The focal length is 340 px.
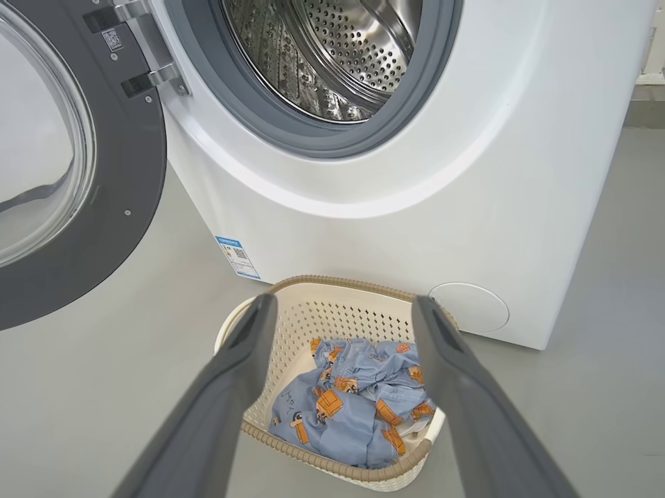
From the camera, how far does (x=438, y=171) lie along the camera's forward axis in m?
0.349

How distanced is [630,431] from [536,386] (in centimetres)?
10.0

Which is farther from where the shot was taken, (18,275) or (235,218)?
(235,218)

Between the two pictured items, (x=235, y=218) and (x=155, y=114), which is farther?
(x=235, y=218)

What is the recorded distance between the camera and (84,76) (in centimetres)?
35.0

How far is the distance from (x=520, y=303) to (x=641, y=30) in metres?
0.286

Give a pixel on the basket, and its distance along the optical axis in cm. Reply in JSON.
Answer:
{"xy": [319, 281], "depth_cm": 49.2}

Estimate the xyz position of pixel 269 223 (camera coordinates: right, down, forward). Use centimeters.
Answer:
(-9.8, -4.0, 53.2)

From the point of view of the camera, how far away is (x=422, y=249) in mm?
418

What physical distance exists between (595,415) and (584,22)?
1.352 feet

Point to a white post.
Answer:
[652,55]

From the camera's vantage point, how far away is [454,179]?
334 millimetres

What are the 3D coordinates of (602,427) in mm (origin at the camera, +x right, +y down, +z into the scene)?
(309, 204, 381)

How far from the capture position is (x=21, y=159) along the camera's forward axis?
35.4cm

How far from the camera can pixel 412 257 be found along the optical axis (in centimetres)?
43.7

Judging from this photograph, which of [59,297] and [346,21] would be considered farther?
[346,21]

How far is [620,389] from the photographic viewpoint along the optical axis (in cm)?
40.4

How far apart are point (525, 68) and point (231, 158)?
37.2 centimetres

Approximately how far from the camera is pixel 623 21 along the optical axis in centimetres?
20.4
